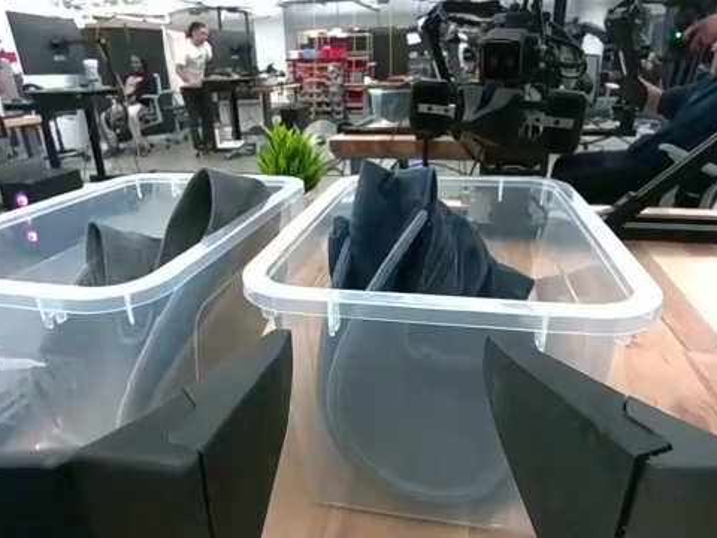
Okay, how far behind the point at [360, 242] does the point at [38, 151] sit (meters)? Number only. 3.3
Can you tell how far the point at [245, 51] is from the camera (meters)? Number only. 5.3
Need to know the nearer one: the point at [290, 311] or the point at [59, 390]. point at [290, 311]
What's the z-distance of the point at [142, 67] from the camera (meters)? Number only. 4.8
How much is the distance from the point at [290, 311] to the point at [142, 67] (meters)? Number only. 5.4
